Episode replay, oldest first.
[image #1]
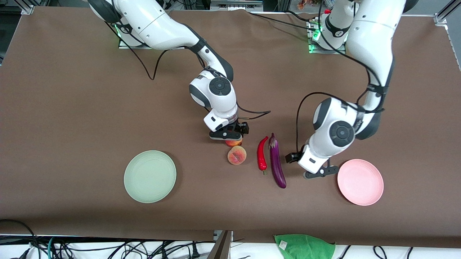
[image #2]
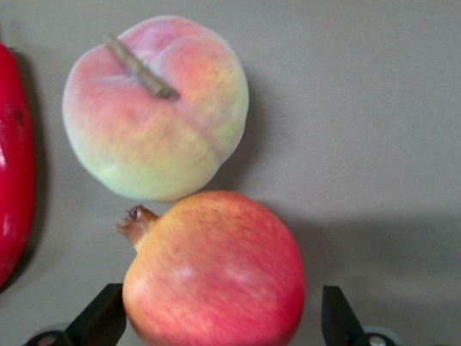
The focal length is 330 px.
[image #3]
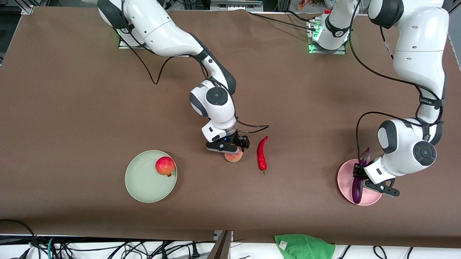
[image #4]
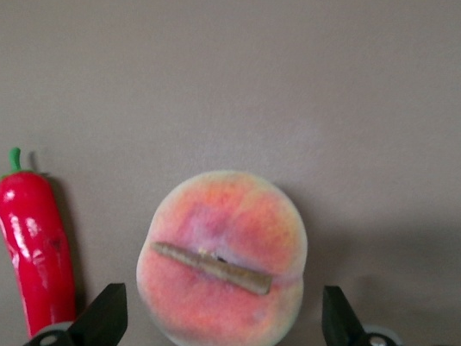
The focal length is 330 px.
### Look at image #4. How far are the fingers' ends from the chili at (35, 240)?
11.6cm

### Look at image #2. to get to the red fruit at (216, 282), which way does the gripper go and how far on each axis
0.1cm to the left, then 2.8cm up, then 4.7cm back

